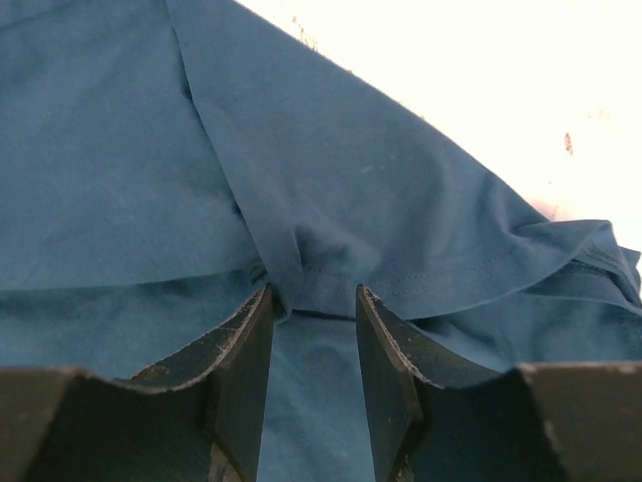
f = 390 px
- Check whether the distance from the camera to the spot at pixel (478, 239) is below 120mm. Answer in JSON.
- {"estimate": false}
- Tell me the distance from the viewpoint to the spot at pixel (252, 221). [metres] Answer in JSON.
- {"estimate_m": 0.169}
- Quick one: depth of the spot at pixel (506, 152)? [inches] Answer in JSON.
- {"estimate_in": 8.2}
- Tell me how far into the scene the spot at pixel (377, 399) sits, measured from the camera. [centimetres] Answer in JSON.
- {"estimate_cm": 9.6}
